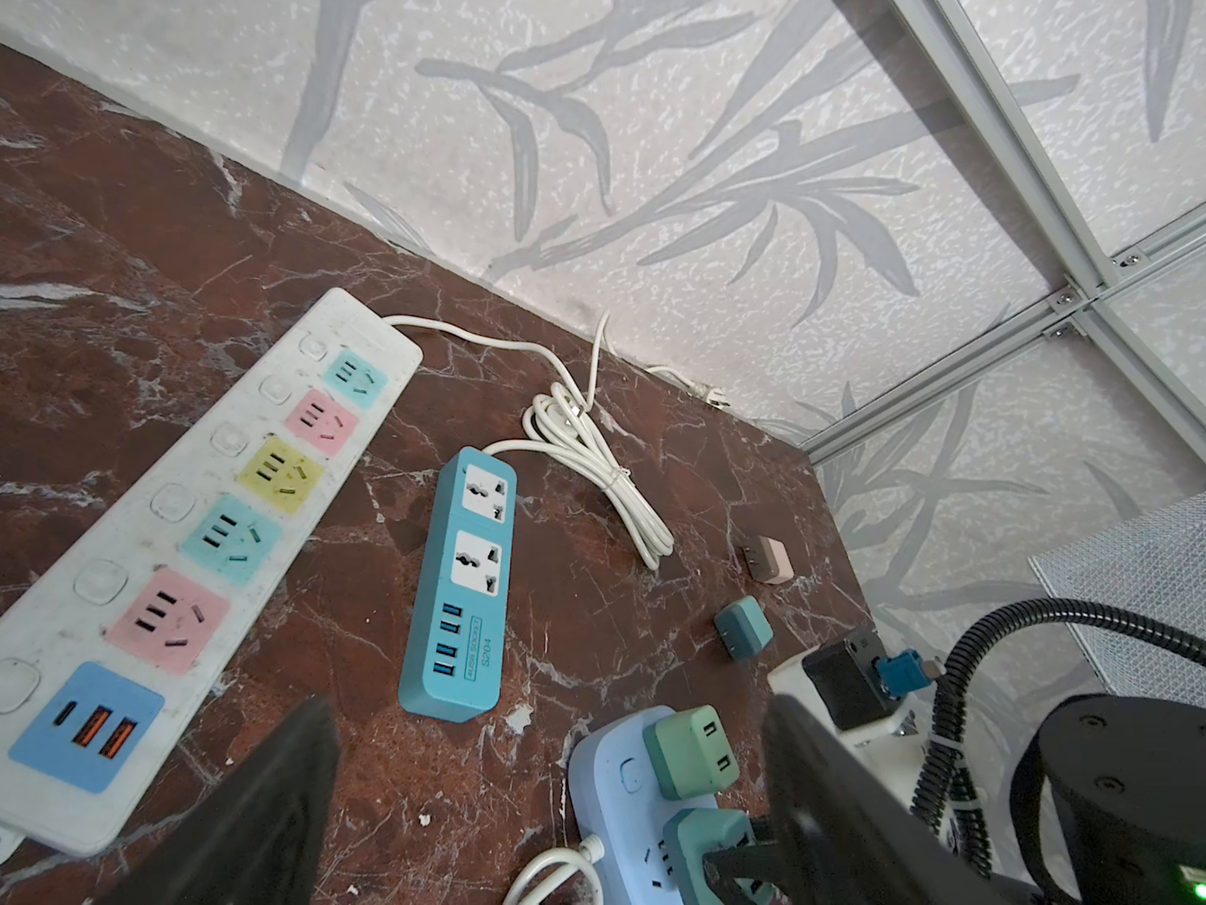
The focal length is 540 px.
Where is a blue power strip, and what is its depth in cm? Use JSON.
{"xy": [452, 665], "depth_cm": 30.6}
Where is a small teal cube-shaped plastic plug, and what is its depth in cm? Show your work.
Position in the image: (694, 762)
Edges: (654, 767), (728, 742)
Apparent size = √((728 - 654)² + (767 - 742)²) = 78 px
Physical size ≈ 4.9 cm
Depth = focal length · physical size / apparent size = 540 · 4.9 / 78 = 33.9 cm
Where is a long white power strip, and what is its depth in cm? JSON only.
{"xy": [39, 735], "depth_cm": 19.8}
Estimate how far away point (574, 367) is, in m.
0.582
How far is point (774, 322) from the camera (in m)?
0.686
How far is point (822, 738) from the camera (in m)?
0.079
